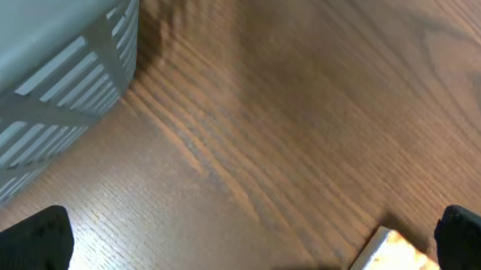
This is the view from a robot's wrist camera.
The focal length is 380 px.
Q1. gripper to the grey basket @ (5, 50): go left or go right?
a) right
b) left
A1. b

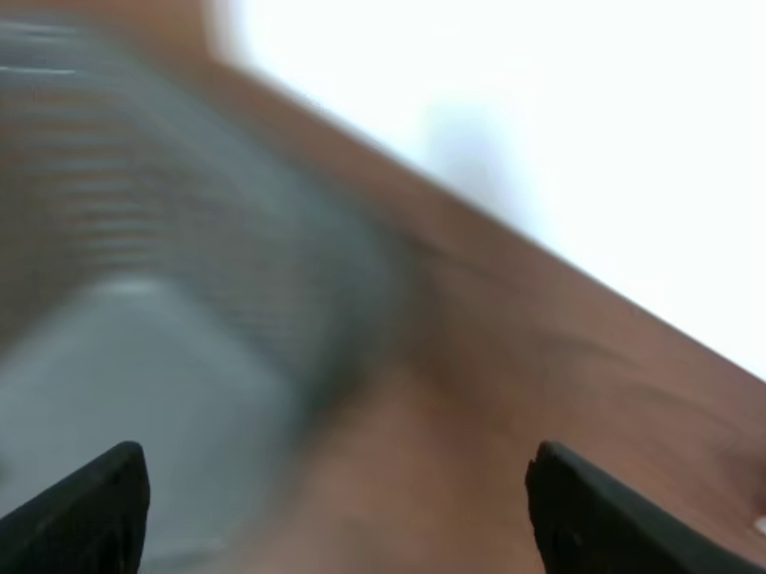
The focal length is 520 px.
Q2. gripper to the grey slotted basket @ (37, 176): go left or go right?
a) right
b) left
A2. b

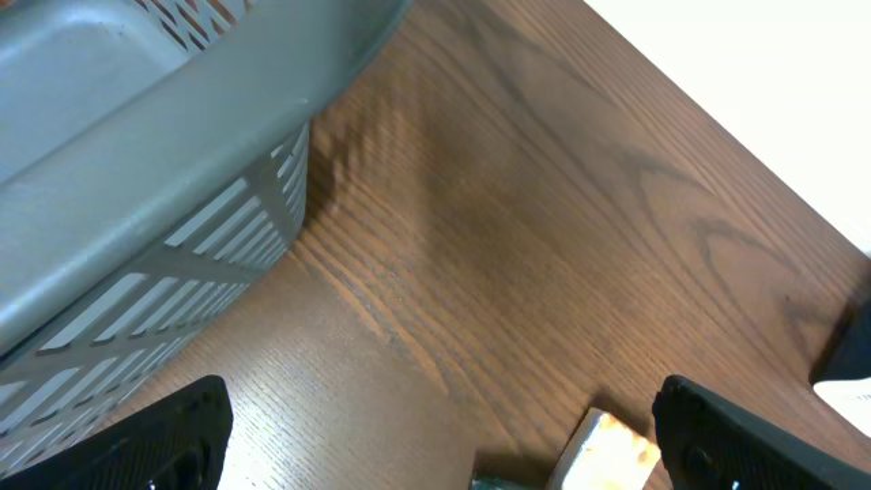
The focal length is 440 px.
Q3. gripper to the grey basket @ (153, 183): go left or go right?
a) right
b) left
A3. b

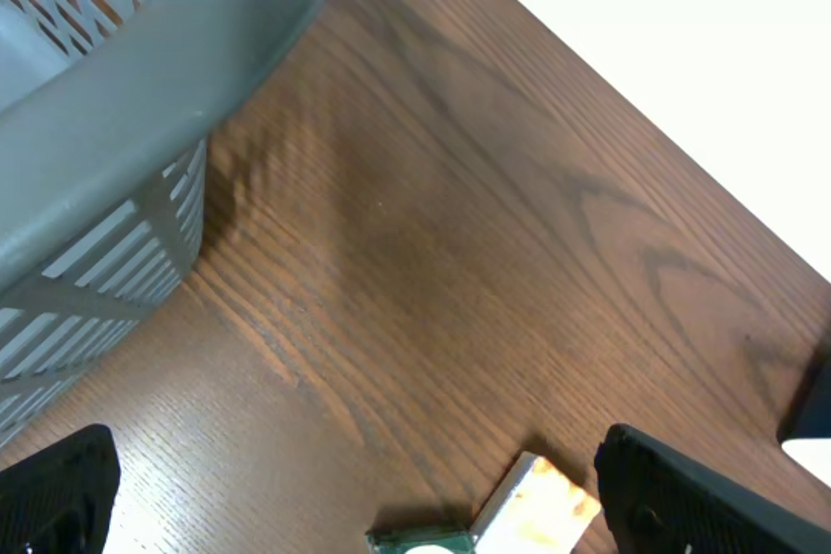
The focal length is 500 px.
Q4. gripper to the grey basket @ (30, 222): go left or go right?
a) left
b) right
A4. a

